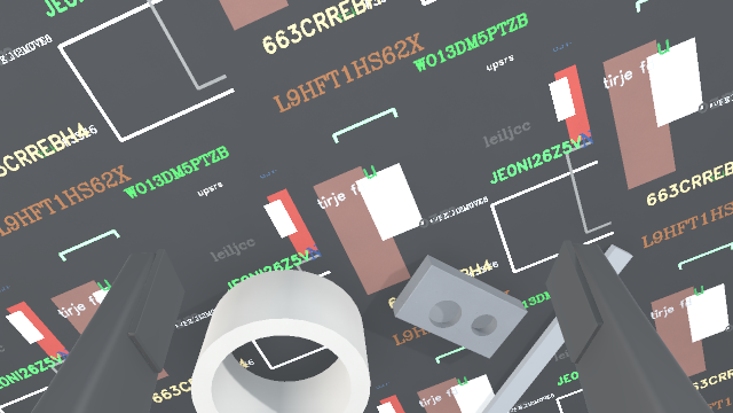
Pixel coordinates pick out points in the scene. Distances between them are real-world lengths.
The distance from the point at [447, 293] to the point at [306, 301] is 3 inches.
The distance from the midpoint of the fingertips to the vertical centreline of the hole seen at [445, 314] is 6 inches.
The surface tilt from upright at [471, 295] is 90°.
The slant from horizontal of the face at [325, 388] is 90°.
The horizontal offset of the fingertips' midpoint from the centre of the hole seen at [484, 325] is 6 inches.
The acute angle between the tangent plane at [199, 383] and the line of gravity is 90°.
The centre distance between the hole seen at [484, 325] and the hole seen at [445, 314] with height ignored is 1 inch.
